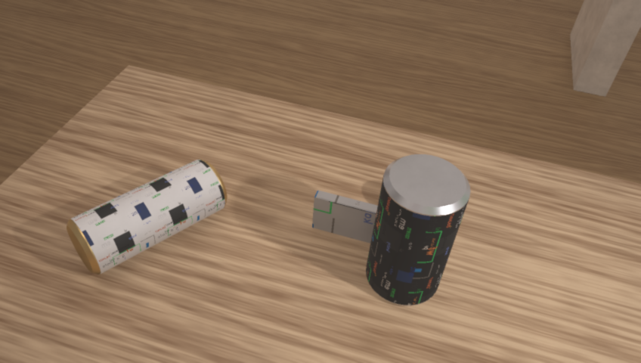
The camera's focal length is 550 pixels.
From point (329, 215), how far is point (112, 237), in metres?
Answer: Roughly 0.19 m.
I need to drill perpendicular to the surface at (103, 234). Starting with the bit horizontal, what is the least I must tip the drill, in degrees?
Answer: Roughly 53 deg.
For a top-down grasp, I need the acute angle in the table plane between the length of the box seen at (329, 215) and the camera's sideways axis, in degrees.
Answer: Roughly 17 deg.
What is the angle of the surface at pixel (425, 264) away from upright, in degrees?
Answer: Roughly 0 deg.
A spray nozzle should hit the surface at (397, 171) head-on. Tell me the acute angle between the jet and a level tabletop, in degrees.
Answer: Roughly 90 deg.
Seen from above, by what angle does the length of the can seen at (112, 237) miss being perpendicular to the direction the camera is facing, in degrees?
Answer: Roughly 41 deg.
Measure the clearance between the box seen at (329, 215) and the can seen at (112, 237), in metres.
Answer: Roughly 0.08 m.
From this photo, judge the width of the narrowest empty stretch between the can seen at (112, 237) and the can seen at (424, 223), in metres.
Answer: Roughly 0.14 m.
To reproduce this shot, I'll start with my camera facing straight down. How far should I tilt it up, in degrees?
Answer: Roughly 46 deg.
